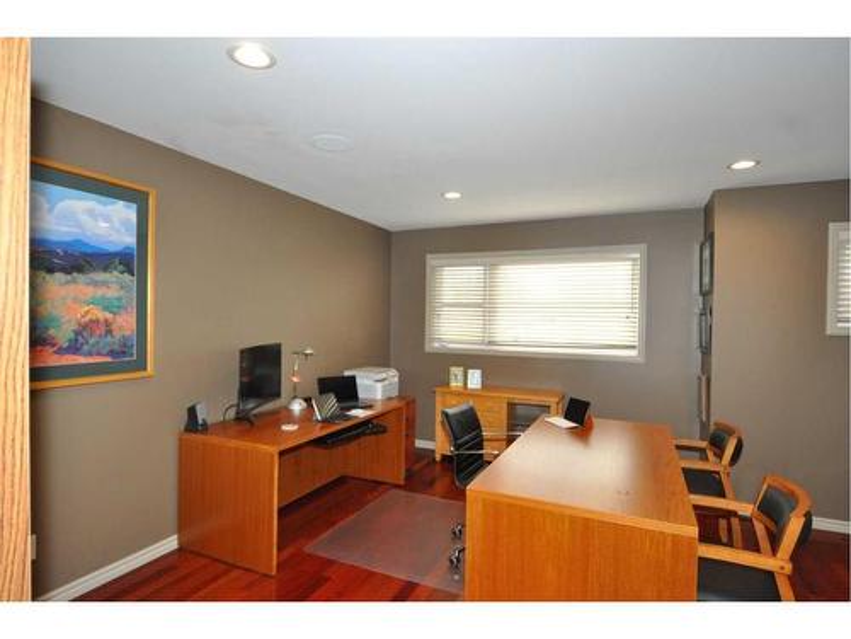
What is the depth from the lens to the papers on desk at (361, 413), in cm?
334.2
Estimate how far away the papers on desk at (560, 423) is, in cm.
292.8
